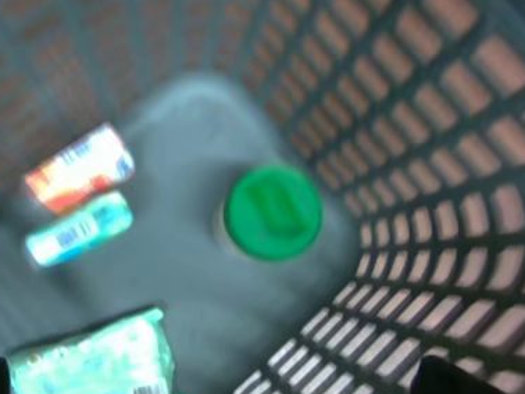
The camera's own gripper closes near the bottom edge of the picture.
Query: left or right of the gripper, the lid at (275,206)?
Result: right
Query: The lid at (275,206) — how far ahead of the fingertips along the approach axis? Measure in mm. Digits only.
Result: 211
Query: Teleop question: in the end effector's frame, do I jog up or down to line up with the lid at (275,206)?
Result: down
